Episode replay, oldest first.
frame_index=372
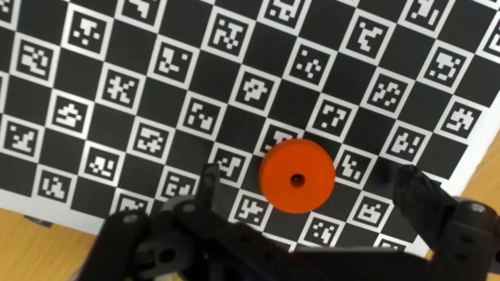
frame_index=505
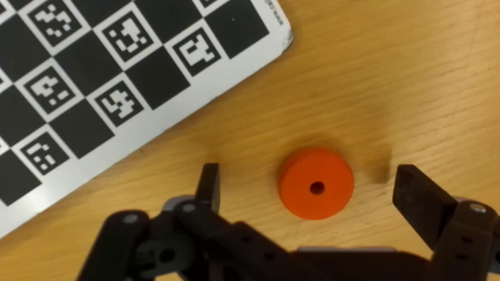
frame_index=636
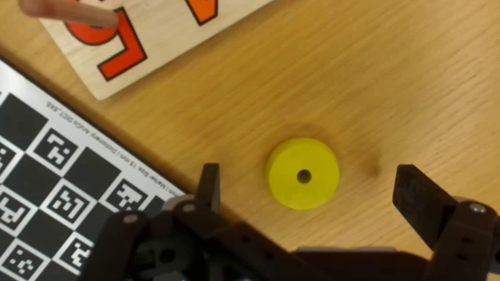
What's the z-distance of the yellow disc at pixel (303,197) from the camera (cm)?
16.4 centimetres

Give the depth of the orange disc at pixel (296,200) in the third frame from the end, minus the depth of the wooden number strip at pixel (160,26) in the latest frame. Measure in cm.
2.3 centimetres

